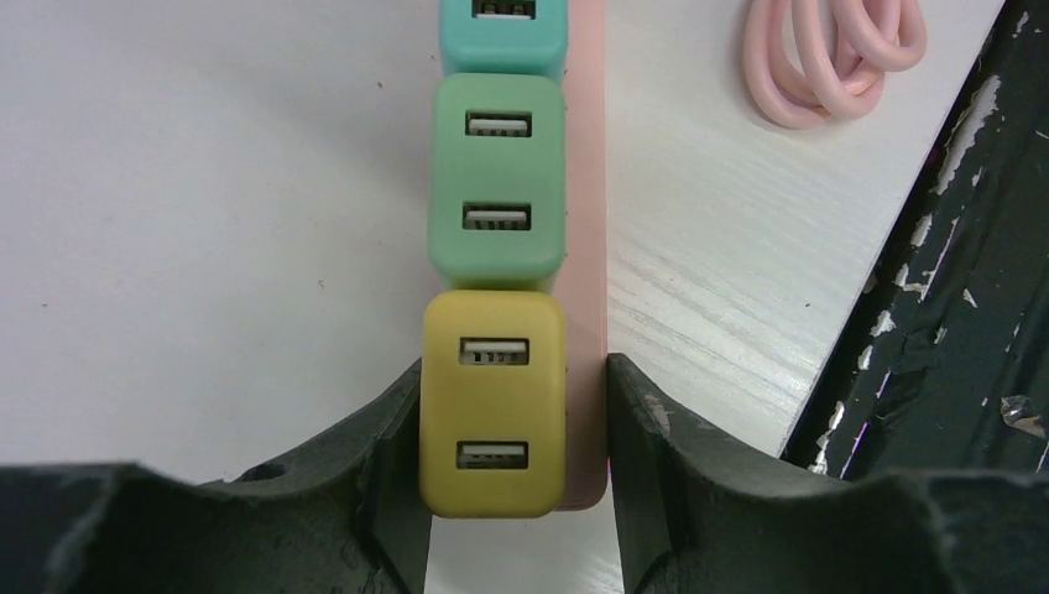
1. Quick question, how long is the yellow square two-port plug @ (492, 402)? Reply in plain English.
39 mm or so.
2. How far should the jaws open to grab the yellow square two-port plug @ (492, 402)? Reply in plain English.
I'd say 25 mm.
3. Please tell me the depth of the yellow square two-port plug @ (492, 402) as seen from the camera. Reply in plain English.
That's 93 mm.
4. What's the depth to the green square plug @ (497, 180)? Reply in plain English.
The green square plug @ (497, 180) sits about 98 mm away.
